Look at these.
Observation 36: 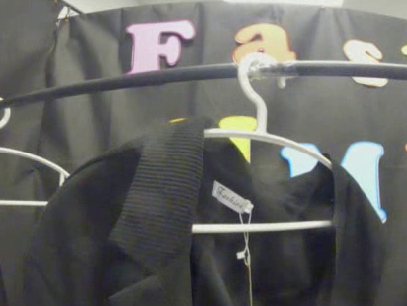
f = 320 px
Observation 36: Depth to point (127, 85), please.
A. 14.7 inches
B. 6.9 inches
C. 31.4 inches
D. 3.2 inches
A.
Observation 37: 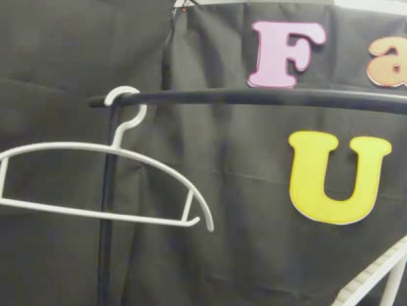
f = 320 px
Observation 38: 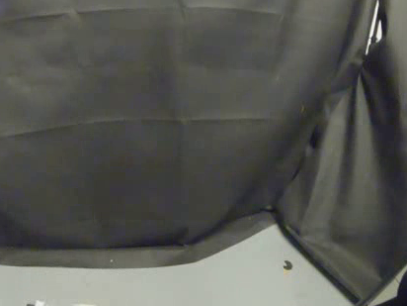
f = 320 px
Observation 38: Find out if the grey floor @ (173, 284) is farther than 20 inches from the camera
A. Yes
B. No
A.
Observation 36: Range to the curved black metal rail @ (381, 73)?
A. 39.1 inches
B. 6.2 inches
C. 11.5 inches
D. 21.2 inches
C.
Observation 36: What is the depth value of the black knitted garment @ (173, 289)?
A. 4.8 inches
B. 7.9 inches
B.
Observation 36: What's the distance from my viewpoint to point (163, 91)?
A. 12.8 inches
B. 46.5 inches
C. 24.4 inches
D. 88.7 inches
B.
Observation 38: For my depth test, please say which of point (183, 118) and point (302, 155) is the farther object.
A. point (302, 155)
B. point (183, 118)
A.
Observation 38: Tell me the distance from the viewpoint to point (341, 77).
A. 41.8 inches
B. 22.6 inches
A.
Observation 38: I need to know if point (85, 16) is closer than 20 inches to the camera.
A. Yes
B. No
B.
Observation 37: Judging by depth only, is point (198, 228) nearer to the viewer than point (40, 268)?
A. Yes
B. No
B.
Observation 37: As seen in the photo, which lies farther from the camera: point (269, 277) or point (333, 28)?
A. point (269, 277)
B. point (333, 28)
B.
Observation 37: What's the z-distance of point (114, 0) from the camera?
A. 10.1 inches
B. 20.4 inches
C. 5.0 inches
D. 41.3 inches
D.
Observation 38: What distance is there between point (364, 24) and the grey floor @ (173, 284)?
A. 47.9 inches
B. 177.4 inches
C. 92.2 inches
A.
